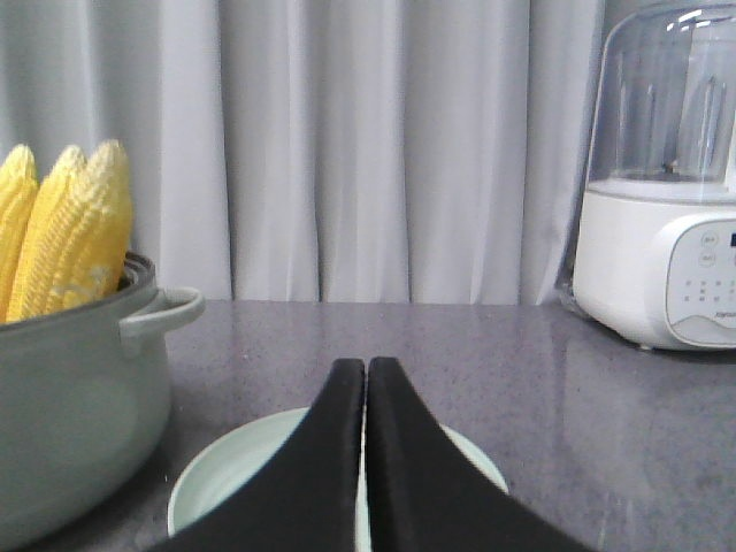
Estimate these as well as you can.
Say someone nudges the corn at pixel column 77, row 253 straight toward the middle of the picture. Would it slide left or right?
right

If you push the corn at pixel column 77, row 253 sideways from its left side, as seen from the camera, does it move away from the gripper or toward the gripper?
toward the gripper

To move the pale plate at pixel column 231, row 460 farther from the frame's centre, would a right or left pan of the camera help?
right

